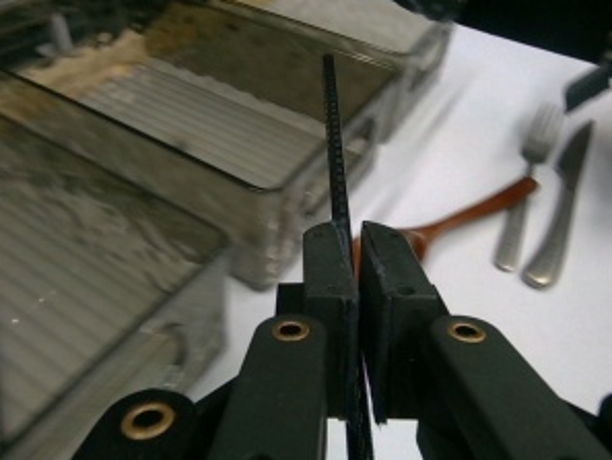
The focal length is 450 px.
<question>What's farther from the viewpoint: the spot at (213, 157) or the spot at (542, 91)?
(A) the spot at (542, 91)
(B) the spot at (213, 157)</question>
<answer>A</answer>
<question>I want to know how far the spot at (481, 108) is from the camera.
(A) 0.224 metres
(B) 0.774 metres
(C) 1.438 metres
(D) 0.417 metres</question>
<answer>D</answer>
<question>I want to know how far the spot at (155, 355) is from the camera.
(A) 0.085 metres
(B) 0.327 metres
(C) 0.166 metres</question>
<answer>C</answer>
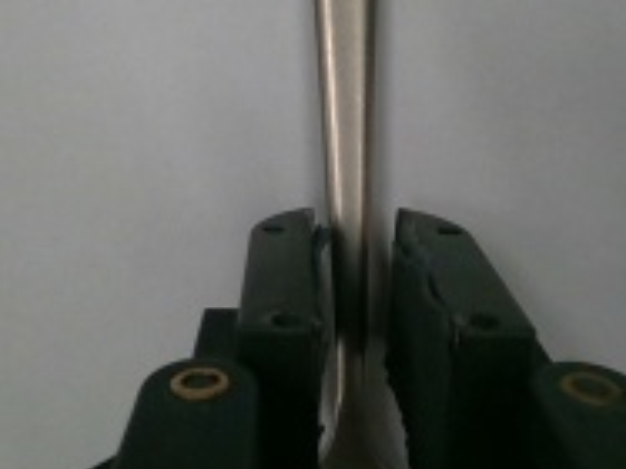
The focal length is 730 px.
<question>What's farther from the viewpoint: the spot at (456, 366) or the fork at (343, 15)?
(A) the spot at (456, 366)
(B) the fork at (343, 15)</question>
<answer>B</answer>
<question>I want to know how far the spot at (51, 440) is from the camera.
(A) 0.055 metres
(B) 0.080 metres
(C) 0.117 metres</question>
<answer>C</answer>
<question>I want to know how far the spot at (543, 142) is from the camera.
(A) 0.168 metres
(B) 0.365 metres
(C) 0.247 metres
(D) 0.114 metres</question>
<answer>D</answer>
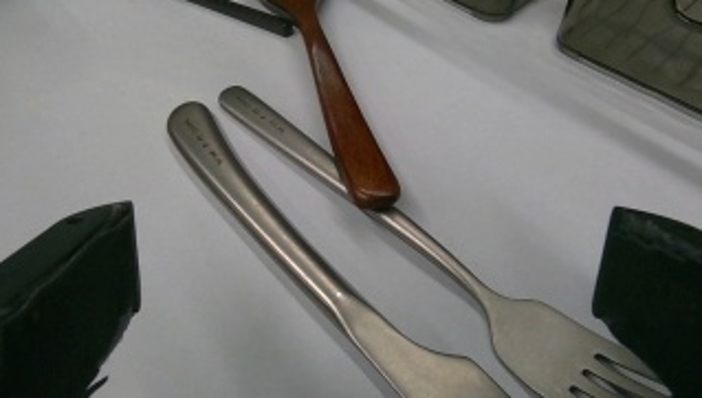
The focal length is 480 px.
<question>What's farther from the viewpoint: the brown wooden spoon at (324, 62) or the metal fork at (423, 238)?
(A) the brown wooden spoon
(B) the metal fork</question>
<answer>A</answer>
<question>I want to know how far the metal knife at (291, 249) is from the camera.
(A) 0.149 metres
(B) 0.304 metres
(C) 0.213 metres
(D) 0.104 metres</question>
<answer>A</answer>
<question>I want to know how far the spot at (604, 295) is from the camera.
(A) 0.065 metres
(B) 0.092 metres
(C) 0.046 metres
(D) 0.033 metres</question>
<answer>B</answer>
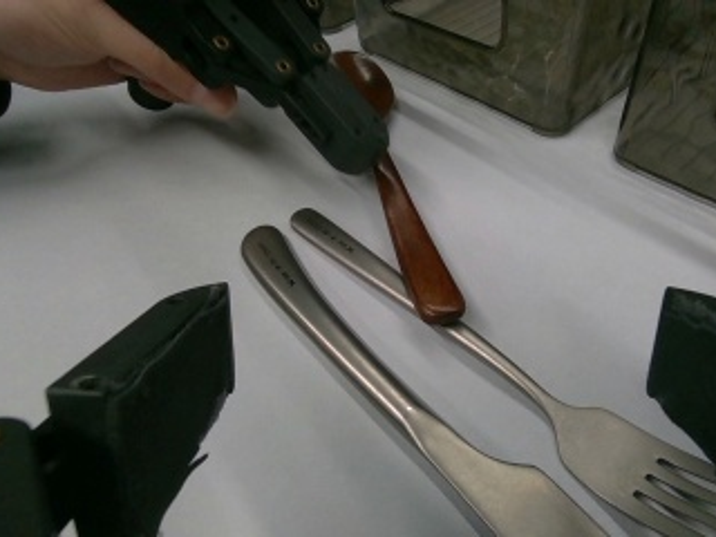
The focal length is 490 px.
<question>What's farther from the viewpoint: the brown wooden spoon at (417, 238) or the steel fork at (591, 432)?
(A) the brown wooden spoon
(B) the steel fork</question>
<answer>A</answer>
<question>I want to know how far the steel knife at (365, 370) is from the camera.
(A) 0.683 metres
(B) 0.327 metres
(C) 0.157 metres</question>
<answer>C</answer>
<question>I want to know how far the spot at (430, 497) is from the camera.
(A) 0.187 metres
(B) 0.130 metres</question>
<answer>B</answer>
